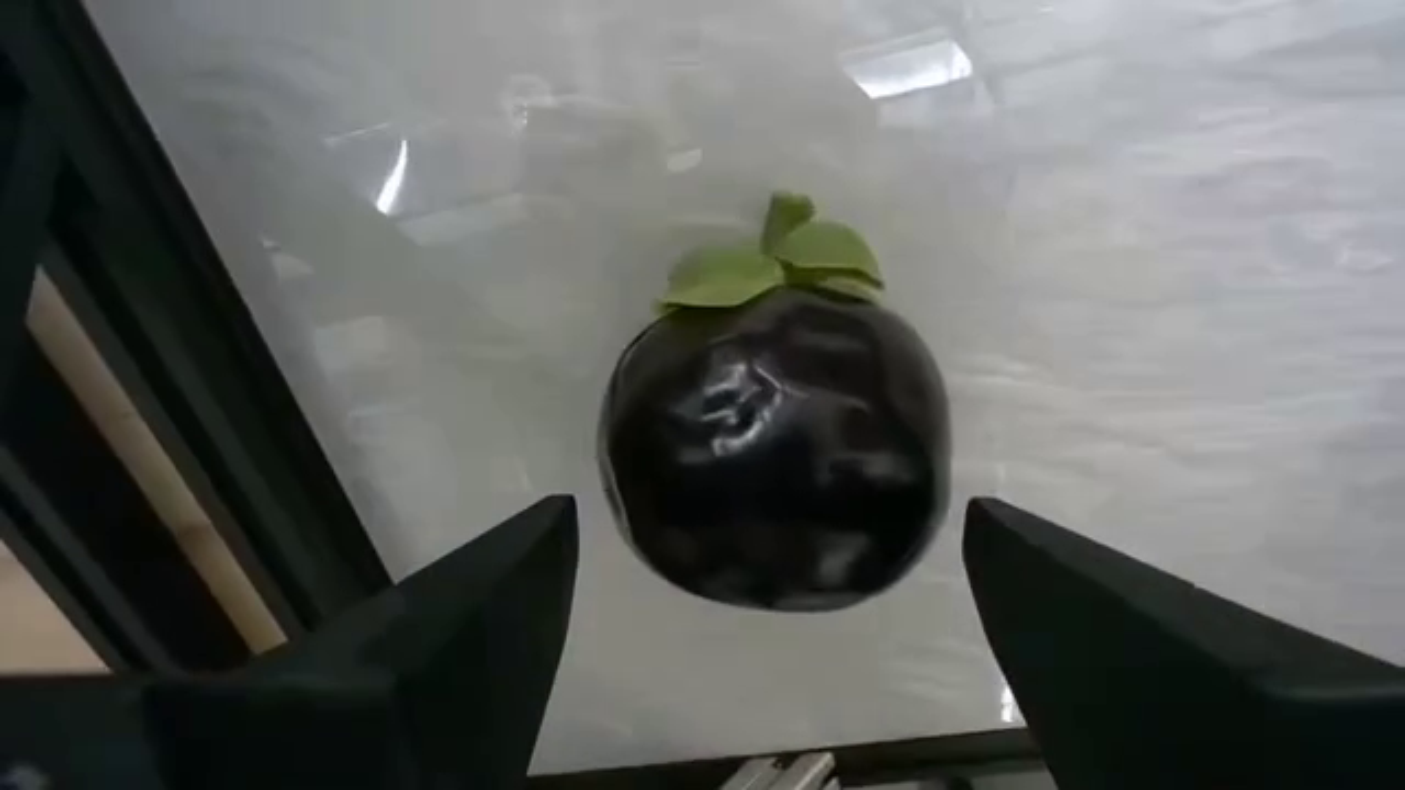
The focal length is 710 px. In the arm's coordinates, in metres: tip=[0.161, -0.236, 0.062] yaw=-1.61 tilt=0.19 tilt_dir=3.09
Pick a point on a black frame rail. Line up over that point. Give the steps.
Black frame rail: pixel (227, 378)
Where the gripper would land: (772, 506)
Offset right in the picture ≈ -0.123 m
Offset up in the picture ≈ -0.007 m, ignoring height (the point only appears above the landing spot because of the viewpoint)
Picture right, in the arm's axes = (cos(yaw), sin(yaw)) = (cos(-1.61), sin(-1.61)) = (-0.039, -0.999)
Picture up, in the arm's axes = (-sin(yaw), cos(yaw)) = (0.999, -0.039)
Move = offset right * picture right + offset up * picture up = -0.123 * (-0.039, -0.999) + (-0.007) * (0.999, -0.039) = (-0.002, 0.123) m
Goal = tip + move = (0.161, -0.236) + (-0.002, 0.123) = (0.159, -0.113) m
Length of the move = sqrt((-0.002)^2 + 0.123^2) = 0.123 m
Lined up already (within 0.02 m)? 0.123 >= 0.02, so no
